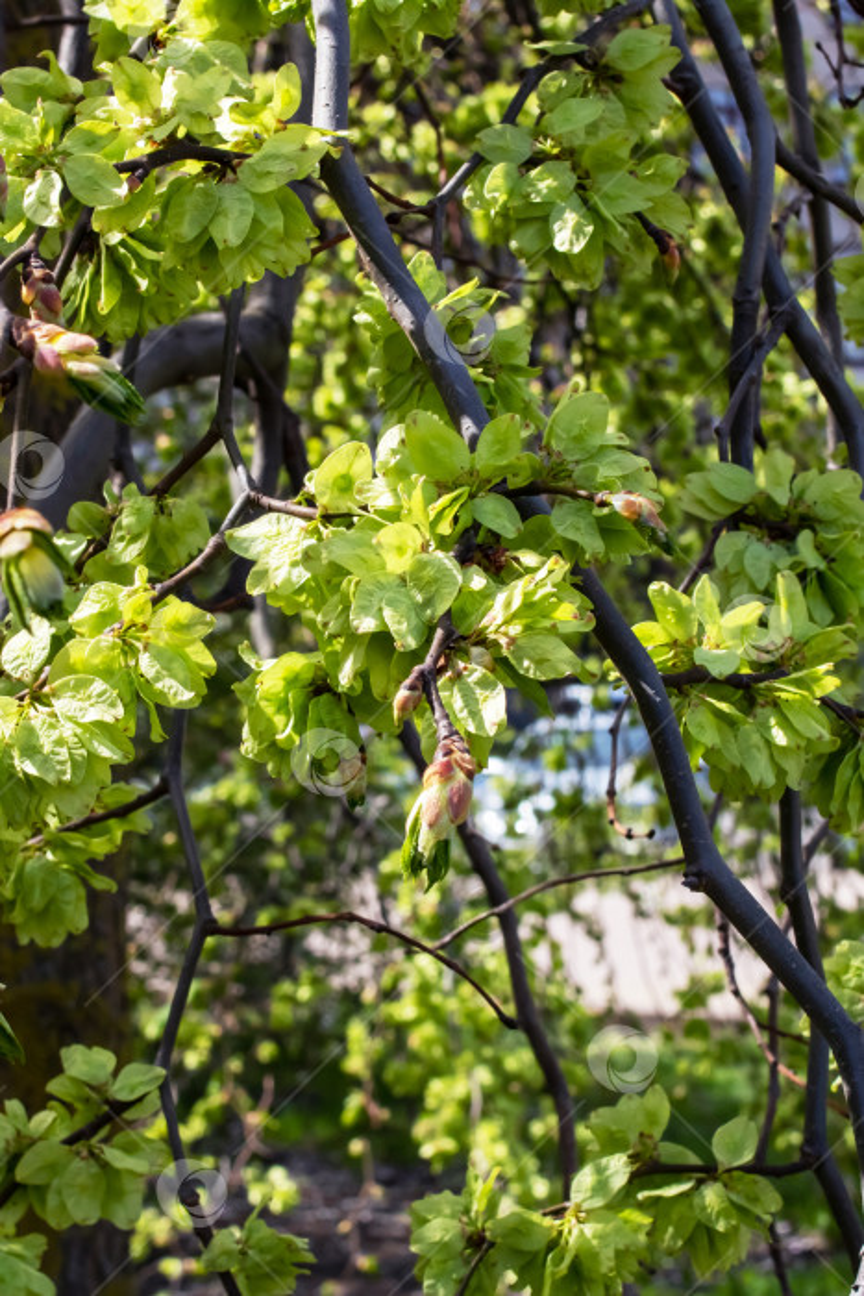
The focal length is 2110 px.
The longest visible dimension of the green leaf located at (283, 158) is 0.7 inches.
A string stretched from the thin twig located at (372, 928) to the green leaf located at (283, 158) would measure 7.7 inches.
From the lens, the thin twig located at (372, 928) is about 20.3 inches away.
The green leaf located at (283, 158) appears at a camera distance of 16.2 inches.
